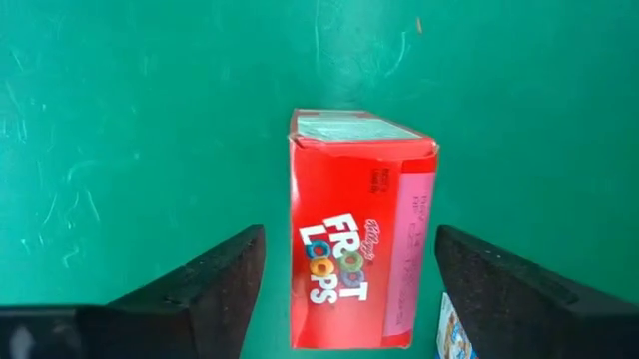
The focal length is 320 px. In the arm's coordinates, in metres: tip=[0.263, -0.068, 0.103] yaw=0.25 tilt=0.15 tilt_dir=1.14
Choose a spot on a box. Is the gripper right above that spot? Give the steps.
Box: at (362, 160)
Where the gripper would land: (352, 239)
Offset right in the picture ≈ -0.001 m
Offset up in the picture ≈ 0.030 m
Picture right, in the arm's axes = (cos(yaw), sin(yaw)) = (cos(0.25), sin(0.25)) = (0.969, 0.247)
Picture up, in the arm's axes = (-sin(yaw), cos(yaw)) = (-0.247, 0.969)
Move = offset right × picture right + offset up × picture up = -0.001 × (0.969, 0.247) + 0.030 × (-0.247, 0.969) = (-0.008, 0.029) m
Goal = tip + move = (0.263, -0.068) + (-0.008, 0.029) = (0.255, -0.039) m
Length of the move = √((-0.008)² + 0.029²) = 0.030 m
Lined up (within 0.02 m)? 0.030 ≥ 0.02, so no
